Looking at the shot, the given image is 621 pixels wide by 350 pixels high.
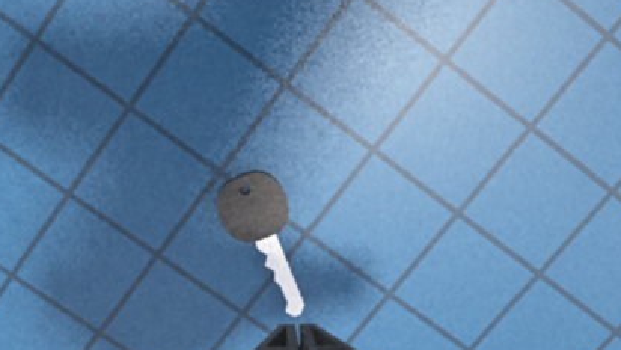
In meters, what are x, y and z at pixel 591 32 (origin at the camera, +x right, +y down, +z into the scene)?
(0.095, -0.049, 0.210)

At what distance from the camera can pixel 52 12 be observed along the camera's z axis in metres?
0.191

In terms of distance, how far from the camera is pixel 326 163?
0.695 feet

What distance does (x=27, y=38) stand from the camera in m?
0.192

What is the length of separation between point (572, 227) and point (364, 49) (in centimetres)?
10.1

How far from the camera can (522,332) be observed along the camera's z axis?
0.234 meters

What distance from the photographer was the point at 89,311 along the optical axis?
217mm

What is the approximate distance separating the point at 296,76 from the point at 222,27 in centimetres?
3.0

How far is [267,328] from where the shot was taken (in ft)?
0.737

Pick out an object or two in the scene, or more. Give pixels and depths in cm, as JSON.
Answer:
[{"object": "key", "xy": [260, 224], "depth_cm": 21.1}]

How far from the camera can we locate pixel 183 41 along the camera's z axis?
7.76 inches

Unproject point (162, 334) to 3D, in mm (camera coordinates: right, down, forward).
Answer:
(-57, 61, 221)

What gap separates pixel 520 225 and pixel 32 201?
17.9 centimetres

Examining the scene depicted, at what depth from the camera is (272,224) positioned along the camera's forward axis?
0.694 ft
